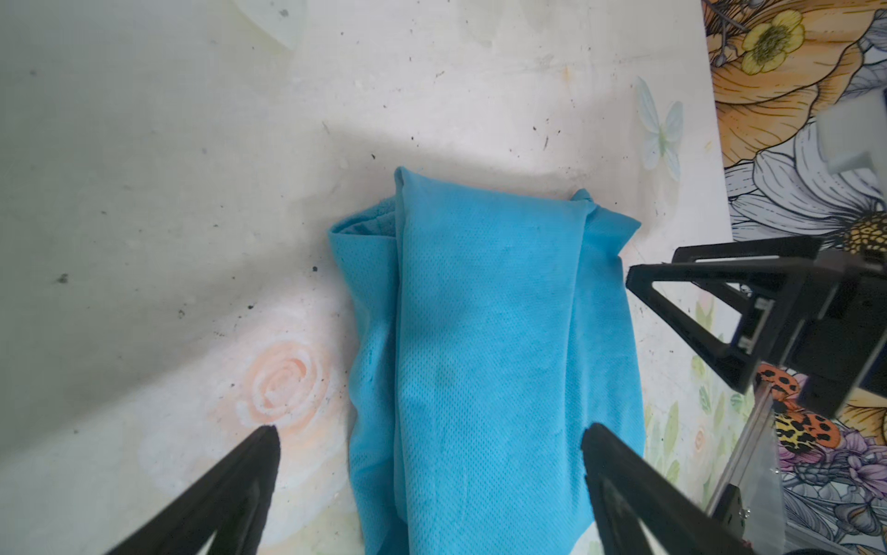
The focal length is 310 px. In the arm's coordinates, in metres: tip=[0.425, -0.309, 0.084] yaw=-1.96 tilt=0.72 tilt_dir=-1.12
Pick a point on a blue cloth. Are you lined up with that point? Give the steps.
Blue cloth: at (497, 357)
Where the gripper would land if it went straight down: (376, 400)
Error right in the image ≈ 0.054 m
Error up in the image ≈ 0.013 m
Image right, in the arm's axes = (cos(yaw), sin(yaw)) = (cos(-1.96), sin(-1.96)) = (-0.379, -0.925)
Image up, in the arm's axes = (-sin(yaw), cos(yaw)) = (0.925, -0.379)
Move = error right × image right + error up × image up = 0.054 × (-0.379, -0.925) + 0.013 × (0.925, -0.379) = (-0.008, -0.055) m
New position = tip + move = (0.425, -0.309) + (-0.008, -0.055) = (0.417, -0.364) m
Length of the move = √((-0.008)² + (-0.055)²) = 0.056 m
Lined up (within 0.02 m)? 0.056 ≥ 0.02, so no
